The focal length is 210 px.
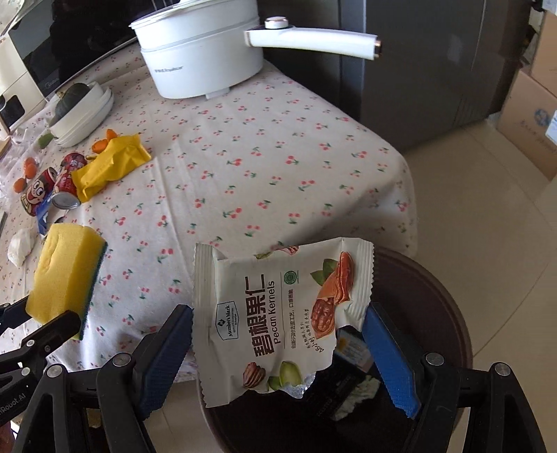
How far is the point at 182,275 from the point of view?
0.196m

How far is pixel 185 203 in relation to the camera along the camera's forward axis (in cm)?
23.1

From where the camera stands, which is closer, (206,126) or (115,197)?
(115,197)

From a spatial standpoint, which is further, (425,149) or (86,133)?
(425,149)

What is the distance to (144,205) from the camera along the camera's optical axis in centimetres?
23.6

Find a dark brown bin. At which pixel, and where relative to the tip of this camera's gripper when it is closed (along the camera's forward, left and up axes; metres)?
(434,307), offset (0.065, -0.145, -0.032)

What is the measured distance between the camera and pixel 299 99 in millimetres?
304

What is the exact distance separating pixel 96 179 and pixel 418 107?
65.1 centimetres

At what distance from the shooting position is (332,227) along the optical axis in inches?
9.04

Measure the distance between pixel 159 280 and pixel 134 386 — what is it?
0.150 meters

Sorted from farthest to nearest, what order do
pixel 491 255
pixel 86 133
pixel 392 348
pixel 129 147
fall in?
pixel 491 255, pixel 86 133, pixel 129 147, pixel 392 348

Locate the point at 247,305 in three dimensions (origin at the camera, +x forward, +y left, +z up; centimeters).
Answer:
(10.1, 1.3, -3.0)

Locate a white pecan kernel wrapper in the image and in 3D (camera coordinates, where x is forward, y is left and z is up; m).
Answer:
(278,313), at (0.102, 0.000, -0.033)

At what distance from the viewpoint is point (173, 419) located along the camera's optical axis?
39.3 cm

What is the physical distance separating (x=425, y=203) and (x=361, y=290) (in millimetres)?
520

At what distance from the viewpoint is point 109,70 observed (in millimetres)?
397

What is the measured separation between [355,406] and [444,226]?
1.374 feet

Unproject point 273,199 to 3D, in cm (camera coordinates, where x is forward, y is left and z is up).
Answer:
(22.6, 0.5, 3.2)

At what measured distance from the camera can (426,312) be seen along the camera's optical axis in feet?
0.685
